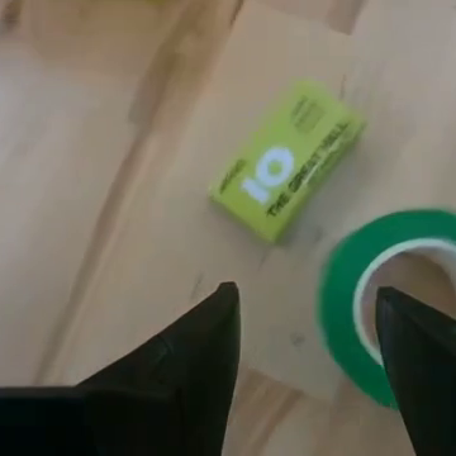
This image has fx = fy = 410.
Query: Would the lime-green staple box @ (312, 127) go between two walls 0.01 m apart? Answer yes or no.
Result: No.
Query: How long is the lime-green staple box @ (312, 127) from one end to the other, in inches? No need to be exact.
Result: 2 in.
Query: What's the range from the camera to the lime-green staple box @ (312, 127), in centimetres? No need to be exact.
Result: 14 cm.
